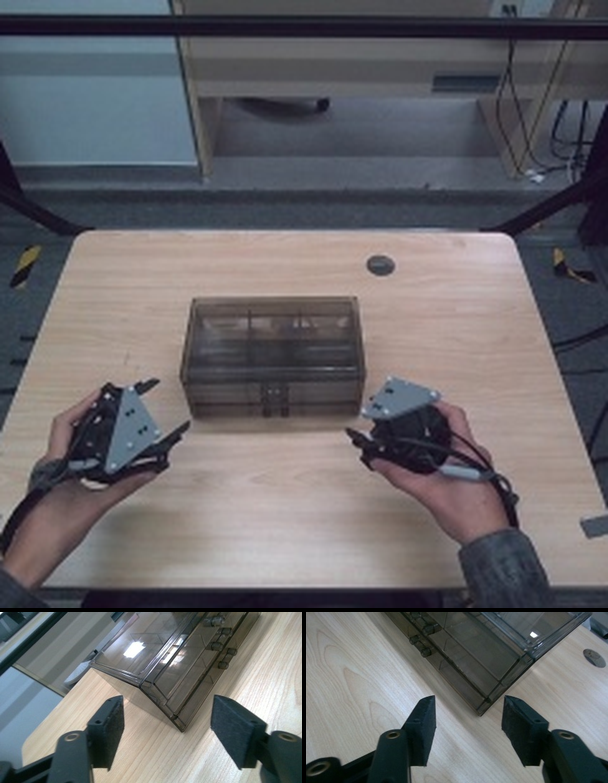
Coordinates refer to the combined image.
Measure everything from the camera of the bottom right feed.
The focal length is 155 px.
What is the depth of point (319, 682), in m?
0.17
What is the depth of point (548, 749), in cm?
6.8
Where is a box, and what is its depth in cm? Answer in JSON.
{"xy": [484, 644], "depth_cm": 12.8}
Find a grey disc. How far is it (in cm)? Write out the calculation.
Location: (594, 657)
Endpoints: (585, 649), (603, 667)
Span in the image = √((603 − 585)² + (667 − 649)²) = 25 px
Real span ≈ 4.9 cm
Distance from the camera = focal length × real span / span in the image = 155 × 4.9 / 25 = 30.4 cm
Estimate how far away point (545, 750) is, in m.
0.07
